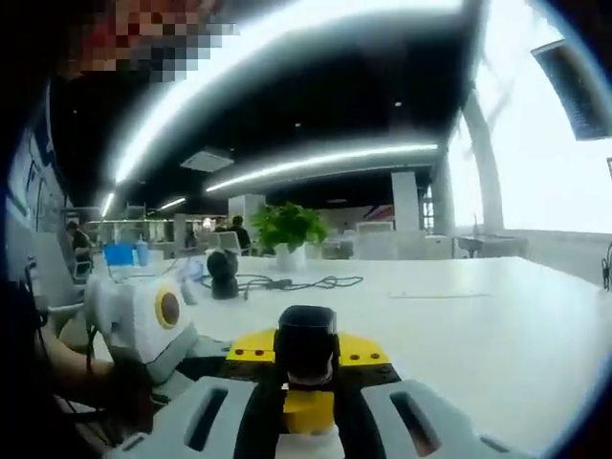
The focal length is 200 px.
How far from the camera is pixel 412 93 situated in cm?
200.3

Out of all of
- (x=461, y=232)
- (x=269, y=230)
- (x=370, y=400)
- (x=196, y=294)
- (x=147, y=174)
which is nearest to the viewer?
(x=370, y=400)

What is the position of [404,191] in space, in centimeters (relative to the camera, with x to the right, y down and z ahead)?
(224.6, -113.1, 468.7)

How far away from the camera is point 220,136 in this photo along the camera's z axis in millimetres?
2865

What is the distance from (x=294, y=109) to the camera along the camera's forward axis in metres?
2.47

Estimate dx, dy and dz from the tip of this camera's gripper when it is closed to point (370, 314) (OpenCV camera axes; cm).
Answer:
(10.9, 11.3, 27.8)

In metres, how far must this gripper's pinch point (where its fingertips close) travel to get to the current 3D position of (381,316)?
0.31

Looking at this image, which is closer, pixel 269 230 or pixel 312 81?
pixel 269 230

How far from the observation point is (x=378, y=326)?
1.128 feet

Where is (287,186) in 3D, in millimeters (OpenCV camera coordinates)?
(-719, -1291, 5142)

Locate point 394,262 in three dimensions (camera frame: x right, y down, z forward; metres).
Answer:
(0.419, 0.137, 1.007)

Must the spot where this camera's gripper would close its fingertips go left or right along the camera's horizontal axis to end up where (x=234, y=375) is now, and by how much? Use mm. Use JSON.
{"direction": "left", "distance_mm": 41}

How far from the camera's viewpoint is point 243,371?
2.45 inches

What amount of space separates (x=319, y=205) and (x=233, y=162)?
2399 millimetres

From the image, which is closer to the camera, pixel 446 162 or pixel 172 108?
pixel 172 108

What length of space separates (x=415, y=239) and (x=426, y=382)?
126.7 centimetres

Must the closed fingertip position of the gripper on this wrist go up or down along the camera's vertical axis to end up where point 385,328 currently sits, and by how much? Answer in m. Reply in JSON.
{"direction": "down", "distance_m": 0.115}

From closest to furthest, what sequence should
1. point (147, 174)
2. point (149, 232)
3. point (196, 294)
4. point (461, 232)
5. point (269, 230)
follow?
1. point (196, 294)
2. point (269, 230)
3. point (461, 232)
4. point (147, 174)
5. point (149, 232)

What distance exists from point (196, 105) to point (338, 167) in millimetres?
3287

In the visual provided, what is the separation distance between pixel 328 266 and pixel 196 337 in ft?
2.86

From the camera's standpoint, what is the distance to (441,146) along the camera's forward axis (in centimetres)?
337.5

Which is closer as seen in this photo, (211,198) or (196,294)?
(196,294)

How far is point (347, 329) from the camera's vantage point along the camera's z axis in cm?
34.5

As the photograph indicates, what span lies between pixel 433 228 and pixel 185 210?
660.9 cm

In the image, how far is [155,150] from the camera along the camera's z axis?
8.665 ft

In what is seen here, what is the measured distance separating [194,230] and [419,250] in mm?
5082

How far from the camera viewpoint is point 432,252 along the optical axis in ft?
7.96
